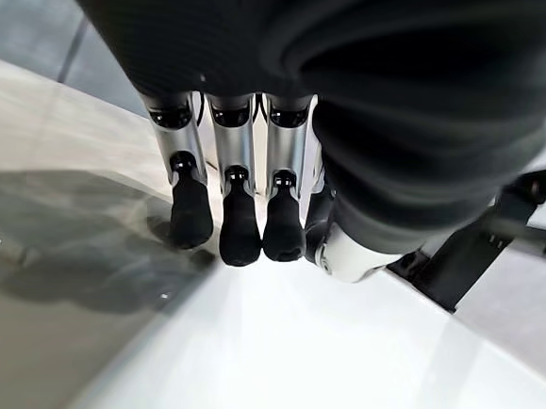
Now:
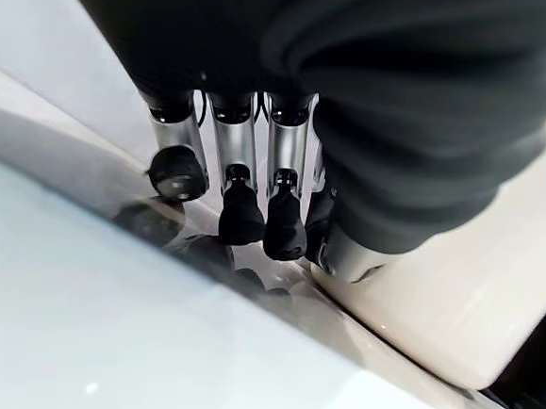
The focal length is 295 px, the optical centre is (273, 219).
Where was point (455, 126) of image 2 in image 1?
on the gripper
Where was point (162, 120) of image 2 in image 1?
on the gripper
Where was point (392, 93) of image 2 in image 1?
on the gripper
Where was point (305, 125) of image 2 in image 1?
on the gripper
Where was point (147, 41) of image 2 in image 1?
on the gripper
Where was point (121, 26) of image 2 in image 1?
on the gripper
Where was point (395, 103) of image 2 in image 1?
on the gripper
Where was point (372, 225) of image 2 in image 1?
on the gripper
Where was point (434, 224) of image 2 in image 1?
on the gripper
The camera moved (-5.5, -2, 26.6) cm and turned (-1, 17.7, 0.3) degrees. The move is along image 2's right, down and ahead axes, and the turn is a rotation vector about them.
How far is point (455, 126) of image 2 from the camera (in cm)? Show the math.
Same point in image 1: it moves with the camera, so can't triangulate
Estimated depth: about 5.4 cm
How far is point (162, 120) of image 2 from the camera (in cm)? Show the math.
Same point in image 1: it moves with the camera, so can't triangulate
Estimated depth: about 10.0 cm
